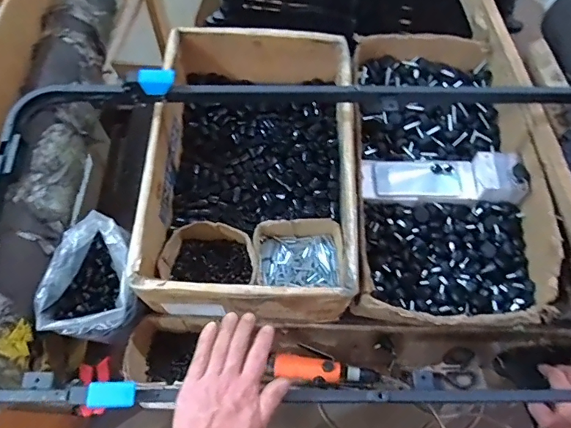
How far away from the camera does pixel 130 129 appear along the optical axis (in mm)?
1018

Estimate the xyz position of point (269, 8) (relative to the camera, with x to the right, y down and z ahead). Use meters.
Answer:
(-0.064, -0.823, 1.804)

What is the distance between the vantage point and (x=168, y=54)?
0.88 m

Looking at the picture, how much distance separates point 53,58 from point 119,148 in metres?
0.25

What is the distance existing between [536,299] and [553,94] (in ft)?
1.11

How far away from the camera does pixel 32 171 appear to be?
0.73 m

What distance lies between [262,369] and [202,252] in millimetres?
336

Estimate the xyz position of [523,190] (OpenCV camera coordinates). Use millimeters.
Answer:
(419, -41, 794)

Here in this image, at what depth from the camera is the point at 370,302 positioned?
27.81 inches

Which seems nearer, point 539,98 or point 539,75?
point 539,98

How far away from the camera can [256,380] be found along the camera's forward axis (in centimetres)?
54.2

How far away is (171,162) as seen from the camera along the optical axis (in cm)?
87.3

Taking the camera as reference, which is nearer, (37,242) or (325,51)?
(37,242)

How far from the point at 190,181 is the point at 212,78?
0.24 metres

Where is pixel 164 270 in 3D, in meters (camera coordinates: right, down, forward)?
(-0.208, 0.096, 0.774)

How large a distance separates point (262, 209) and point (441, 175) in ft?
1.16

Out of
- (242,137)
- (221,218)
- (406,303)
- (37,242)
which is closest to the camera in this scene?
(37,242)

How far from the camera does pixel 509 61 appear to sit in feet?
2.93

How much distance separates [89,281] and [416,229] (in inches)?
23.02

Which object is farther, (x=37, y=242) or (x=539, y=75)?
(x=539, y=75)

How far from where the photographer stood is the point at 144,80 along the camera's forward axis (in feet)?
2.37

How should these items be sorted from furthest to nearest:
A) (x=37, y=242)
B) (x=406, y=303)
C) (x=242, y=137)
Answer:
1. (x=242, y=137)
2. (x=406, y=303)
3. (x=37, y=242)

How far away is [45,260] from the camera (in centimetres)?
70.5
